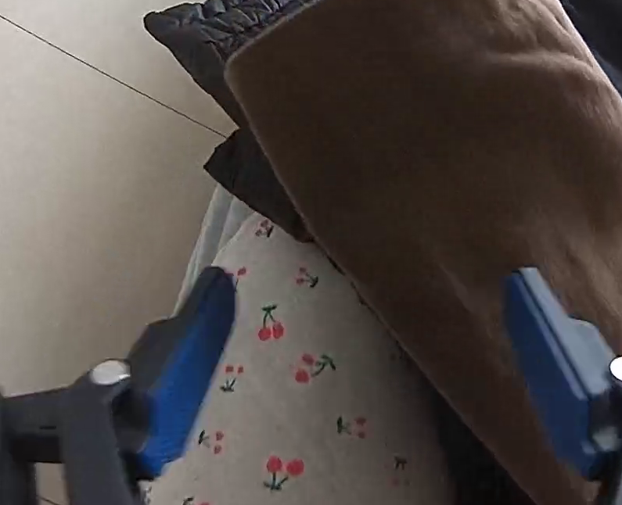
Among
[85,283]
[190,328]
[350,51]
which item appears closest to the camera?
[190,328]

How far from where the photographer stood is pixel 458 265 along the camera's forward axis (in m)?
0.140

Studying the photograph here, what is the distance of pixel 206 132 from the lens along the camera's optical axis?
68.6 cm

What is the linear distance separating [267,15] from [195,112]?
1.535 ft

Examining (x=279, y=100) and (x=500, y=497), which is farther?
(x=500, y=497)

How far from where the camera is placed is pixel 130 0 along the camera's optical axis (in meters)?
0.707

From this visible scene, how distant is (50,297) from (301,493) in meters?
0.456

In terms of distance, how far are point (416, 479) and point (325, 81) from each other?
0.526ft

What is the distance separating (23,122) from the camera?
55.6 cm

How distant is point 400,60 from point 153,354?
100mm

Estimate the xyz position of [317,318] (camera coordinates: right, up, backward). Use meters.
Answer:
(0.002, -0.028, -0.199)

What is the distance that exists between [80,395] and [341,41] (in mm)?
110

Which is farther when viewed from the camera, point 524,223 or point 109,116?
point 109,116

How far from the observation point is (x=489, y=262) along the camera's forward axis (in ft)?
0.458

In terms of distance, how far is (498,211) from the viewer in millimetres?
138

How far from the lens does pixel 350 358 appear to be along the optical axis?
19.6 cm

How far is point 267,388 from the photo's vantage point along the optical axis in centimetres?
17.9

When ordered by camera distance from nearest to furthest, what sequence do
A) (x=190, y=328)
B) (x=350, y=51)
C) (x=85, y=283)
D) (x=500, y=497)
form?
1. (x=190, y=328)
2. (x=350, y=51)
3. (x=500, y=497)
4. (x=85, y=283)

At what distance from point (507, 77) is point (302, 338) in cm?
12.5

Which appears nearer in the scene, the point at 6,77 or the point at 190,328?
the point at 190,328

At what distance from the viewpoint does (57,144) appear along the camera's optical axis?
57.1 centimetres

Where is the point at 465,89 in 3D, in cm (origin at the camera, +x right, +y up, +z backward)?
(4.5, 4.7, -12.8)

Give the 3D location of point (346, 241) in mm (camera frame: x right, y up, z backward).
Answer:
(11, 3, -142)
